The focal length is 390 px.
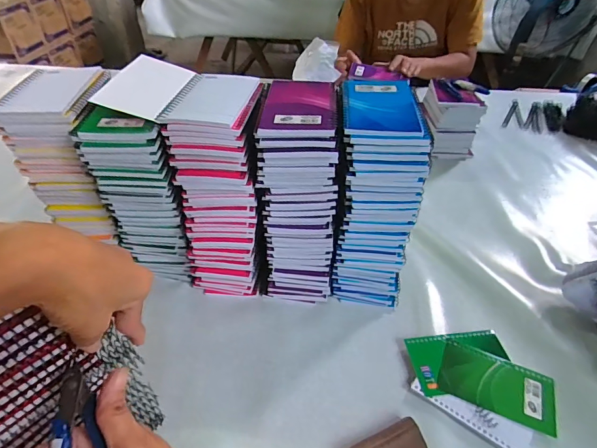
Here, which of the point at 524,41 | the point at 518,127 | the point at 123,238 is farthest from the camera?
the point at 524,41

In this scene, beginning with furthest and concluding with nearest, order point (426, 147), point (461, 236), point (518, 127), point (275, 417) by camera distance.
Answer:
point (518, 127) → point (461, 236) → point (275, 417) → point (426, 147)

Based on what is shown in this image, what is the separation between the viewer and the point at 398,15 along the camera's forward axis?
1.23m

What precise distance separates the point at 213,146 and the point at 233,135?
3.1 cm

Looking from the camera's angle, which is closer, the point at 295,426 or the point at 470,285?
the point at 295,426

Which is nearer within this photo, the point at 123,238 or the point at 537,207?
the point at 123,238

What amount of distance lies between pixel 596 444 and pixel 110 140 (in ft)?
2.08

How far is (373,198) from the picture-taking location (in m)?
0.46

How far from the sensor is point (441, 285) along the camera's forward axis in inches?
23.51

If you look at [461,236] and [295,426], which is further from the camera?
[461,236]

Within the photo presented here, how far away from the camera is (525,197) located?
0.78 m

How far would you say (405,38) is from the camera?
123.9cm

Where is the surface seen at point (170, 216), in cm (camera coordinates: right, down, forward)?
(-17.0, -1.0, 51.1)

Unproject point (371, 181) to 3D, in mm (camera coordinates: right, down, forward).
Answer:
(84, -48, 443)

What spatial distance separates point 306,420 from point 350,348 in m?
0.12

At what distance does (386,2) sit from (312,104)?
3.235 ft

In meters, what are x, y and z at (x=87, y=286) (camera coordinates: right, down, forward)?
(-0.121, 0.036, 0.220)

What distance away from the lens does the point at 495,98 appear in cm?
109.3

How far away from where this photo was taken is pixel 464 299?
1.909 feet

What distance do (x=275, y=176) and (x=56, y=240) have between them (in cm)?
26.6

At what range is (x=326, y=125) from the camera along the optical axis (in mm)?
405

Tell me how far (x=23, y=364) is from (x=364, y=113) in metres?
0.38

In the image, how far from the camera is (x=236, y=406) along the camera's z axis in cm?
46.2
